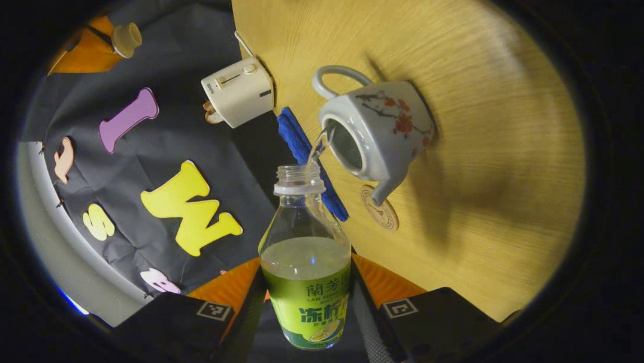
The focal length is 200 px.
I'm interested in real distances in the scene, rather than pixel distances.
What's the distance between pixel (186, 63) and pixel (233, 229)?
67.3 centimeters
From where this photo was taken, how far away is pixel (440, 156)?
About 13.2 centimeters from the camera.
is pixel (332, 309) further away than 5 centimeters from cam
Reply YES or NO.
YES
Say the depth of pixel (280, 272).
Pixel (280, 272) sits about 9.5 centimeters away.
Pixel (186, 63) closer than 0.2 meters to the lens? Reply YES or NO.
NO
